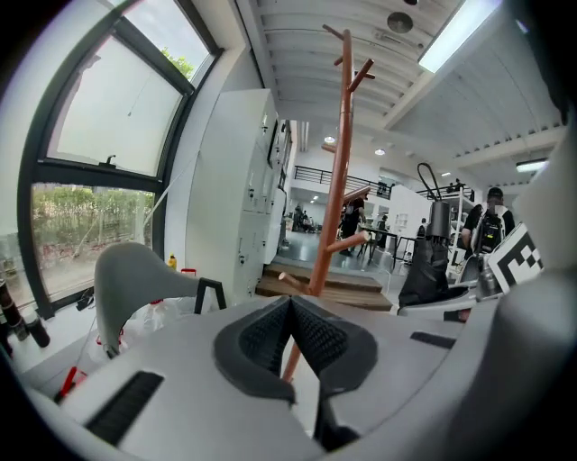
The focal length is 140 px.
Operator: What's the range from the camera to the surface at x=261, y=174?
1. 0.995 m 2. 0.511 m
Robot: 1. 0.995 m
Operator: depth check: the surface at x=288, y=124 vs the surface at x=298, y=336, which is farther
1. the surface at x=298, y=336 2. the surface at x=288, y=124
Robot: 2. the surface at x=288, y=124
Operator: Quick check: how far is the surface at x=181, y=232 from the surface at x=261, y=174?
1. 0.737 m 2. 0.227 m 3. 0.409 m
Robot: 1. 0.737 m
